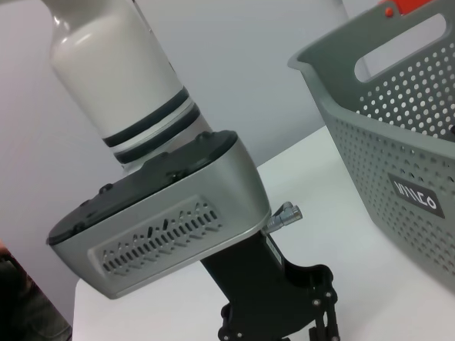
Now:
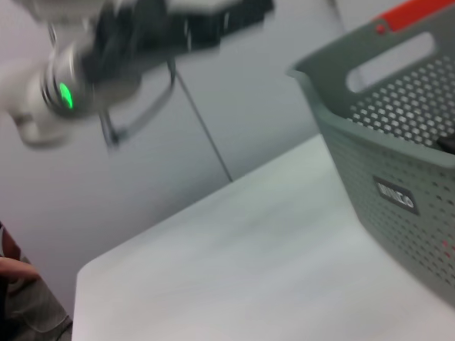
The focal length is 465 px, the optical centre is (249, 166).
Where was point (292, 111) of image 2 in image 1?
[295, 103]
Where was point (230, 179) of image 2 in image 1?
hidden
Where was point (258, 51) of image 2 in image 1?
[257, 43]
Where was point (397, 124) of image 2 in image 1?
[408, 114]
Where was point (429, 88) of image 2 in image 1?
[443, 73]
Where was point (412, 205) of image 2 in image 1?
[435, 207]
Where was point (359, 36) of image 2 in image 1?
[365, 21]
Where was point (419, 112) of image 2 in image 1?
[431, 100]
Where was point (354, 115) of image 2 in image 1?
[363, 107]
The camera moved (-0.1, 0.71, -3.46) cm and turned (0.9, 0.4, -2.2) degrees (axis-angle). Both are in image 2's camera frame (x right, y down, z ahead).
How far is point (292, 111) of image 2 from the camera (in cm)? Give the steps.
Same point in image 1: (295, 103)
Lens distortion: small
Corrected for the turn = (295, 103) rotated by (-0.9, -0.4, 2.2) degrees = (294, 112)
Shift in x = 294 - 292 = 2 px, too small to triangulate
Estimated depth ≈ 86.5 cm
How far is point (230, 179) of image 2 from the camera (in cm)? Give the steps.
Same point in image 1: hidden, so can't triangulate
Estimated depth ≈ 88.1 cm
